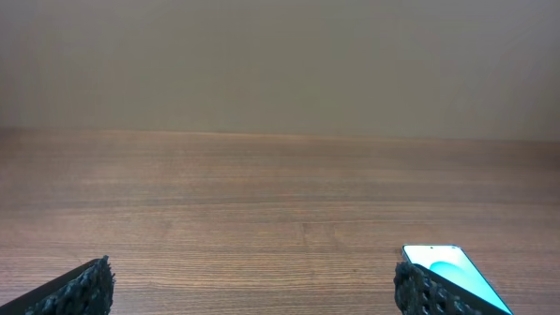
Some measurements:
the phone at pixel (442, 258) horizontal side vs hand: Right.
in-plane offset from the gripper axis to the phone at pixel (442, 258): 0.201 m to the right / 0.162 m down.
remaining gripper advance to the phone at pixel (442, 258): 0.186 m.
